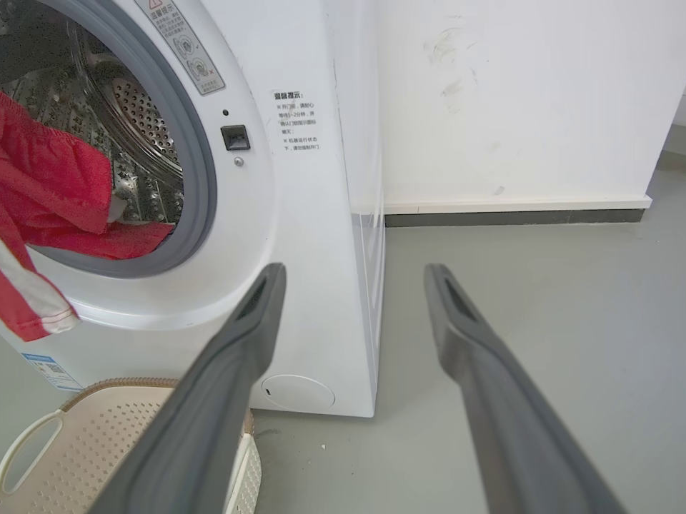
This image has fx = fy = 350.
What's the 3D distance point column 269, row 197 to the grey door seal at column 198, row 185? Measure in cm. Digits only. 7.2
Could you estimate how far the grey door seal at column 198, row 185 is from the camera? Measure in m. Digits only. 0.349
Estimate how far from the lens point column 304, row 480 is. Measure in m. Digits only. 0.526
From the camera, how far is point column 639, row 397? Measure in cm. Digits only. 55.3
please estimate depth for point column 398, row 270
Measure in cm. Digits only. 88.6
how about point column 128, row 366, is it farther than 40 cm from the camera yes
